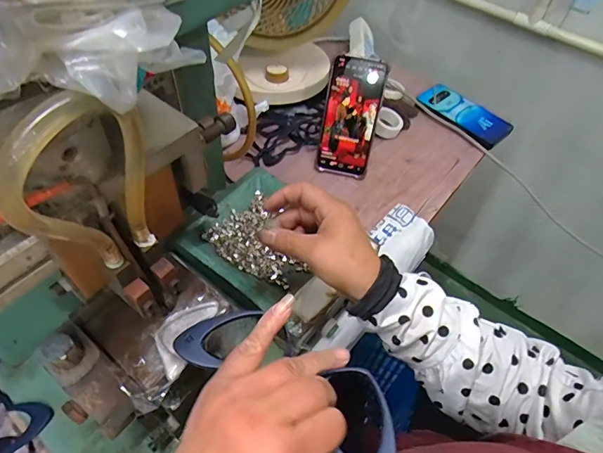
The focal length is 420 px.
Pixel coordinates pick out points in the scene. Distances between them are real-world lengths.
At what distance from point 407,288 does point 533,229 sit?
33.30 inches

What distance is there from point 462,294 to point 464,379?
117.3cm

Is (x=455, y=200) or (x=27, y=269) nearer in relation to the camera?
(x=27, y=269)

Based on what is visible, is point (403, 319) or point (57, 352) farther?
point (403, 319)

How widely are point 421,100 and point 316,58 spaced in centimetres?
20.4

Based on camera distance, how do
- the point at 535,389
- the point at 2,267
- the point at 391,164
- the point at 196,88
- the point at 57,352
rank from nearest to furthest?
1. the point at 2,267
2. the point at 57,352
3. the point at 535,389
4. the point at 196,88
5. the point at 391,164

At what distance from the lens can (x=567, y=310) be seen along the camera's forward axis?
121.4 centimetres

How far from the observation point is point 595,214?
0.940 meters

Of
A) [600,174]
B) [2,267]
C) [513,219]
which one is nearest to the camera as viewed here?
[2,267]

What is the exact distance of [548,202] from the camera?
978 millimetres

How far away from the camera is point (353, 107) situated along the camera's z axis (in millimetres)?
601

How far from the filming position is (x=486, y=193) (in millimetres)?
1034

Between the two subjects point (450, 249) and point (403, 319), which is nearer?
point (403, 319)

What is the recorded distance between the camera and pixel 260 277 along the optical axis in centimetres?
46.1

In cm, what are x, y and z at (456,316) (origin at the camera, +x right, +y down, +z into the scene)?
(13.2, 7.6, 36.0)

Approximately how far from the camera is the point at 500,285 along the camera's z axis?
1305mm

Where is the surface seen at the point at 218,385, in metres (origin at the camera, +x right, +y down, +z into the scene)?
(-0.048, 0.092, 0.244)

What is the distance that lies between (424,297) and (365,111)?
0.335 metres

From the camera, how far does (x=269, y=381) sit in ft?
0.786

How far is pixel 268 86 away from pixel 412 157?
26.1 cm

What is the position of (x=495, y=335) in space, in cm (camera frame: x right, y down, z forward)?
(16.9, 9.5, 37.0)

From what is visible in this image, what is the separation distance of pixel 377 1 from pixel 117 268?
3.182ft

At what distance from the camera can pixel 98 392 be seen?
0.878 feet
